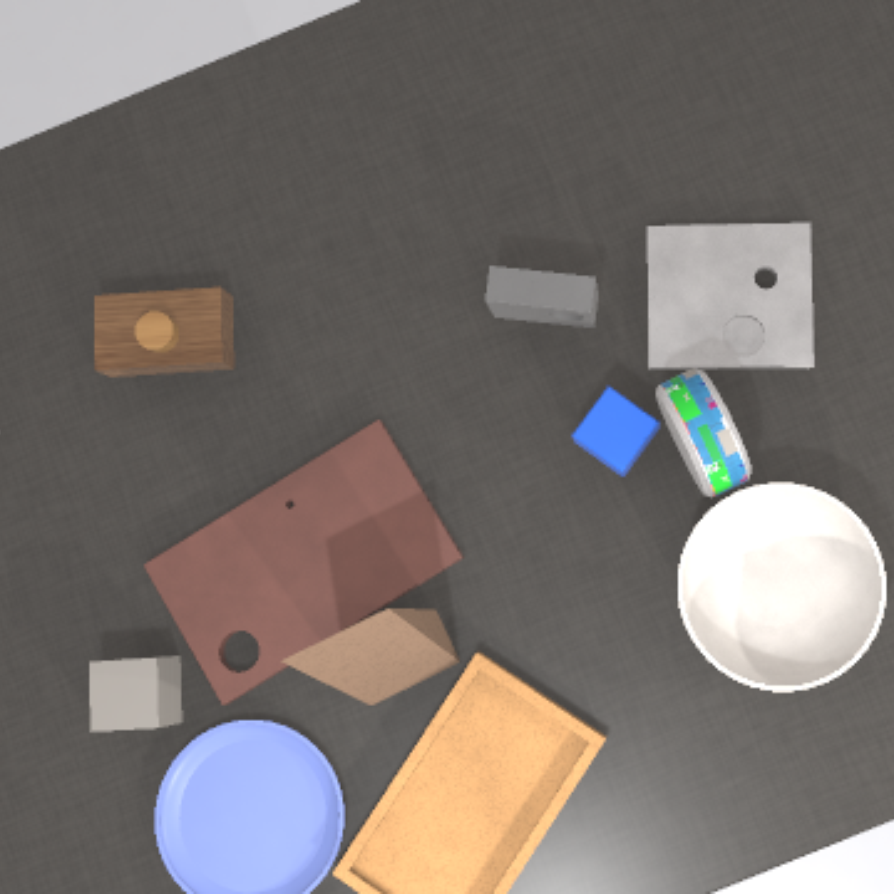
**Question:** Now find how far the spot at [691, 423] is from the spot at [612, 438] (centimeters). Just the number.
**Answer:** 6.8

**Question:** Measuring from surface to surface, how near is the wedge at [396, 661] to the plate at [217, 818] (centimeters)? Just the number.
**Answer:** 4.6

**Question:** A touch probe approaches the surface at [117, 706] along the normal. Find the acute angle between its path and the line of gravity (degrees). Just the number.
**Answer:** 0

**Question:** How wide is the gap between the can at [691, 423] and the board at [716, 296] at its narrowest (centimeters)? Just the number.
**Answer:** 1.7

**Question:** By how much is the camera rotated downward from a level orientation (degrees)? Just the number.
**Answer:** 79

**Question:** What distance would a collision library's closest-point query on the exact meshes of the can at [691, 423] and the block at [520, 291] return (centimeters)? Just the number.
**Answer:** 6.8

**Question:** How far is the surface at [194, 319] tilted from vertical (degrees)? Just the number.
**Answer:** 90

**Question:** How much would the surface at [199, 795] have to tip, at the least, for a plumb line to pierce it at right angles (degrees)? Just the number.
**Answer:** 0

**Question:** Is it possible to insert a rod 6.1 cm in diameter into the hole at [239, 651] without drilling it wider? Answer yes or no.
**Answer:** no

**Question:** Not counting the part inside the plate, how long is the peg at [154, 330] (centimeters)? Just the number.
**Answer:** 1.3

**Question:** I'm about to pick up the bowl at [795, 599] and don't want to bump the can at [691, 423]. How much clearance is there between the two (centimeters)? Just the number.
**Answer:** 0.6

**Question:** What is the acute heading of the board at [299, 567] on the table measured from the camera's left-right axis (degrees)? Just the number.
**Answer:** 31

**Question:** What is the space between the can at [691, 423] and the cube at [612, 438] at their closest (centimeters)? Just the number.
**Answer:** 0.6

